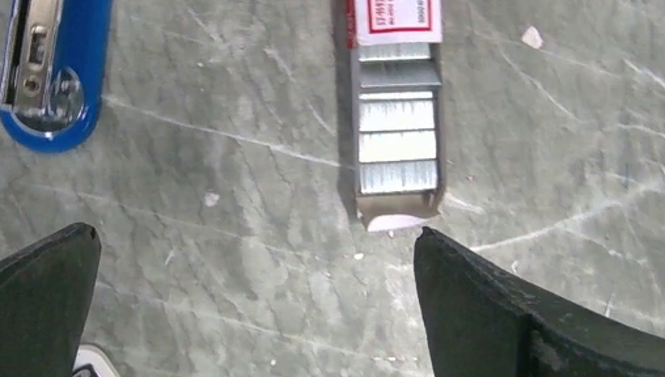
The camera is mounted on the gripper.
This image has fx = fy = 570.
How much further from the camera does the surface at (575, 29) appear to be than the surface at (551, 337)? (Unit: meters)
0.185
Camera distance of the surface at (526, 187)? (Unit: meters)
0.267
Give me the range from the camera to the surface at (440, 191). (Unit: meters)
0.247
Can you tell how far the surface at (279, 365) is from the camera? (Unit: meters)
0.246
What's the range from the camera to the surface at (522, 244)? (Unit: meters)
0.269
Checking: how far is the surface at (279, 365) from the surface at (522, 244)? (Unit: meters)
0.123
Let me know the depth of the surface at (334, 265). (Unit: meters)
0.248
